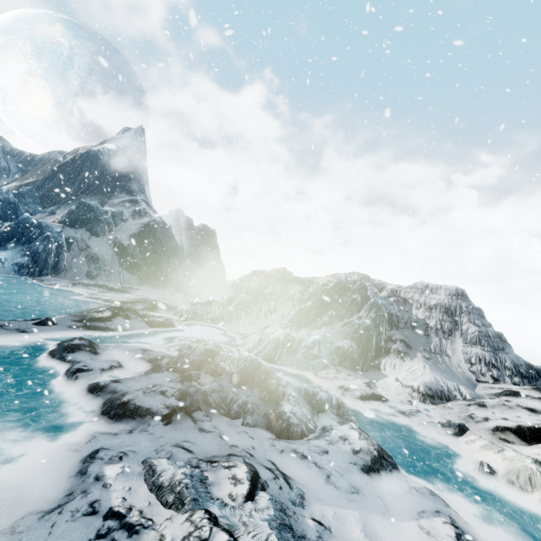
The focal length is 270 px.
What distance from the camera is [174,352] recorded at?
10.3 metres

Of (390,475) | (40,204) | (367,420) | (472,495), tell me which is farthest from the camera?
(40,204)

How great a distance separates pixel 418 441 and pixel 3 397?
1014 cm

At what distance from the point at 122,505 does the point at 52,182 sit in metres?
58.5

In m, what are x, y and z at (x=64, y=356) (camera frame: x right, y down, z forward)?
(-5.85, 2.44, 7.68)

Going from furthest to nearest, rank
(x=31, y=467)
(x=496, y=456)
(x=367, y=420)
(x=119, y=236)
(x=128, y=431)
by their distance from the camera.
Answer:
(x=119, y=236) > (x=367, y=420) > (x=496, y=456) > (x=128, y=431) > (x=31, y=467)

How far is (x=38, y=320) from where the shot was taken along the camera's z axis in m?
10.6

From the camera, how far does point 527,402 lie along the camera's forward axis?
9711 millimetres

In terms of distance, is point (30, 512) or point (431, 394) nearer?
point (30, 512)

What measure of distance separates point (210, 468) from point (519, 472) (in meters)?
6.61

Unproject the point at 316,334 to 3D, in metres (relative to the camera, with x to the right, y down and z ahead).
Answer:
(2.51, 3.47, 14.71)

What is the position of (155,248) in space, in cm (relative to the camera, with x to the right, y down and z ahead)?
(-1671, -327, 3947)

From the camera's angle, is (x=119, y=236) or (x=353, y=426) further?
(x=119, y=236)

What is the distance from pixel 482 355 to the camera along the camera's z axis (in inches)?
539

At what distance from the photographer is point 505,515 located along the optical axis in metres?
5.22

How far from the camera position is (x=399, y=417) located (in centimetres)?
855

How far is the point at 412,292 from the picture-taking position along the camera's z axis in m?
18.8

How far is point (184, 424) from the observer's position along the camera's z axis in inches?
213

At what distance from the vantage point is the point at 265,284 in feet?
72.8

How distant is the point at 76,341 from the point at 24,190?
160 feet

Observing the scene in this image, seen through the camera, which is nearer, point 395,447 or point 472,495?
point 472,495

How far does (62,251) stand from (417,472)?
35.8m

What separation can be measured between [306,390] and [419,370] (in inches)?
309
